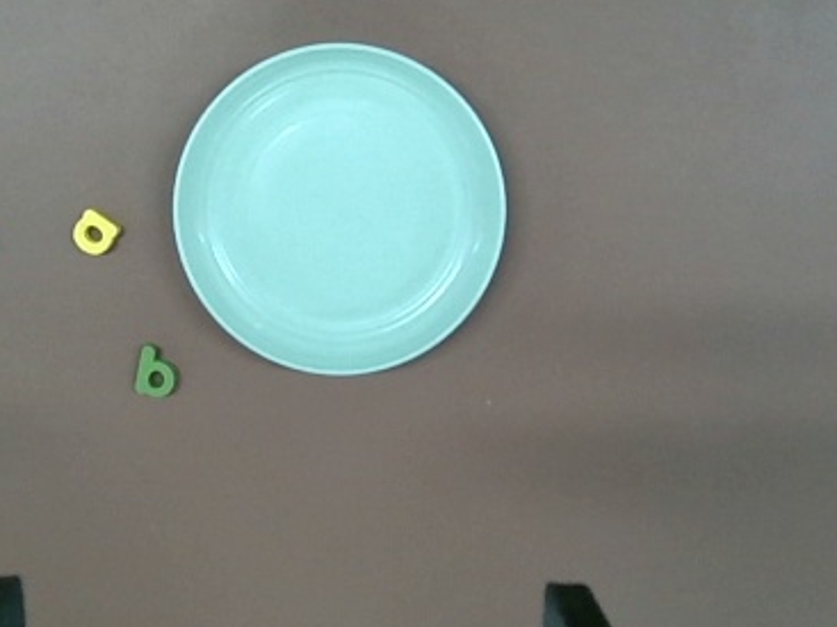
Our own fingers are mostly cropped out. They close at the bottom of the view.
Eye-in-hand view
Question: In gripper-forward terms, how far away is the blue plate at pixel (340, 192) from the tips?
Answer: Around 39.1 centimetres.

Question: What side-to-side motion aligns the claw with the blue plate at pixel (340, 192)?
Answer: 0.9 centimetres right.

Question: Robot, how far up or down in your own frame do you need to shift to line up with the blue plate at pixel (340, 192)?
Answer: 7.0 centimetres up.

